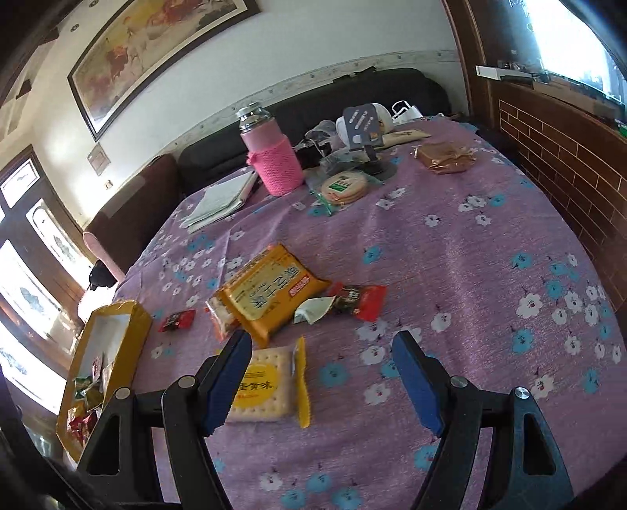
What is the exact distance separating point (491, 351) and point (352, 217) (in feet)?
0.780

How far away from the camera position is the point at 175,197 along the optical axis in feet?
5.068

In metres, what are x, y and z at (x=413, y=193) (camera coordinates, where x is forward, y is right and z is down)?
(0.309, 0.131, -0.108)

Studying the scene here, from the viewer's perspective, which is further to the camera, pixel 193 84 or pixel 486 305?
pixel 193 84

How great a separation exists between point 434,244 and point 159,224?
173.7cm

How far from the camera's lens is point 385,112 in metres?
0.440

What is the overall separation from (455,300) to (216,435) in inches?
10.21

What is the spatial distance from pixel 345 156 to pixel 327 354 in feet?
1.095

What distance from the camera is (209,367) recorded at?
8.1 centimetres

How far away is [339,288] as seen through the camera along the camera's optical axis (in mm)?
237

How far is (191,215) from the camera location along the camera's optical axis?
1.830ft

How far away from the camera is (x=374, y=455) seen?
0.134 m

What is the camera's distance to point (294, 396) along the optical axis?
0.572 ft

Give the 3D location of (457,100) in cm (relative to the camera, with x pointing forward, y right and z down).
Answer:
(114.4, 94.5, -116.4)

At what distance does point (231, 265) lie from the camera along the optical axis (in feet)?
1.139

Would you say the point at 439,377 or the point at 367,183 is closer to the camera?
the point at 439,377

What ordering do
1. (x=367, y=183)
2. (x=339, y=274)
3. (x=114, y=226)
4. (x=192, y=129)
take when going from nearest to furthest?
(x=339, y=274) < (x=367, y=183) < (x=114, y=226) < (x=192, y=129)

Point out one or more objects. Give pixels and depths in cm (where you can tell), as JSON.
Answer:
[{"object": "pink flask", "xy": [274, 157], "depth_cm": 38.4}, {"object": "wooden cabinet", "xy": [568, 157]}, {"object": "small red candy", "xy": [176, 320], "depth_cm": 29.0}, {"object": "orange biscuit pack", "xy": [270, 290], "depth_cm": 24.4}, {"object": "yellow cracker pack", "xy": [270, 383], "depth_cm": 18.5}, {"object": "round cracker pack", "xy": [345, 186], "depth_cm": 36.0}]
